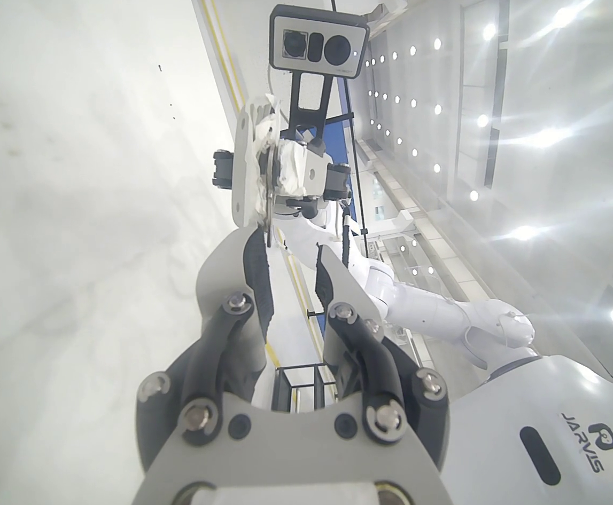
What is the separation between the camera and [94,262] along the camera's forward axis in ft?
0.64

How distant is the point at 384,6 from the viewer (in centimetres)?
443.7

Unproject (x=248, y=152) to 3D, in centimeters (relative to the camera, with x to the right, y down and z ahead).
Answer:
(-2.4, -4.2, 10.7)

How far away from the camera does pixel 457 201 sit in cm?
524.3

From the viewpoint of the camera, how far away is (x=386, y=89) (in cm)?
632.4

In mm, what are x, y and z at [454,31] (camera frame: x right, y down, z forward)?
(2490, -3715, 4050)

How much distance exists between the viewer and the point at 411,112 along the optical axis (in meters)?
5.79

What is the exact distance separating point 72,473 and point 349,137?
3660 mm

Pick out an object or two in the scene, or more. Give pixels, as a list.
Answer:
- key (271, 202)

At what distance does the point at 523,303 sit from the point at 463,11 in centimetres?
486.5

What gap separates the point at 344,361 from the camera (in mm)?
84

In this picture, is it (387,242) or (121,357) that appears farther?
(387,242)

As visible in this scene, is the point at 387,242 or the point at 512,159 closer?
the point at 512,159

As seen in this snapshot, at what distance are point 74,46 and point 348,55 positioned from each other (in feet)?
0.76

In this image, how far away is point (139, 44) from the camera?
0.918 feet

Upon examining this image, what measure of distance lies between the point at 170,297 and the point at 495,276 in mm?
5690

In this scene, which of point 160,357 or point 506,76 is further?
point 506,76

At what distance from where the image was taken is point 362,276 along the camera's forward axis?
0.48m
